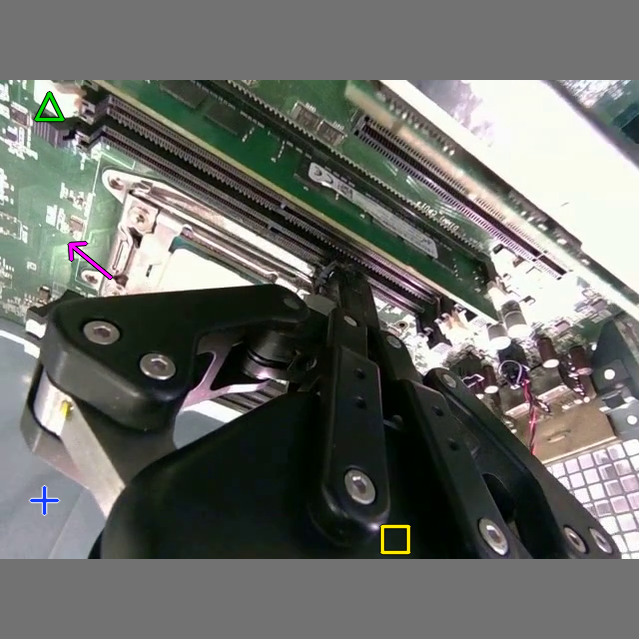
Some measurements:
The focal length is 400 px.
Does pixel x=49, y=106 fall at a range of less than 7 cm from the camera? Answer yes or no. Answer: No.
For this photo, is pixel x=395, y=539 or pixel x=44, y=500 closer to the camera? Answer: Pixel x=395, y=539.
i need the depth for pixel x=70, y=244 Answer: 16.6 cm.
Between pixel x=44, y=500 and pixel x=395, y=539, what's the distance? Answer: 18.4 cm.
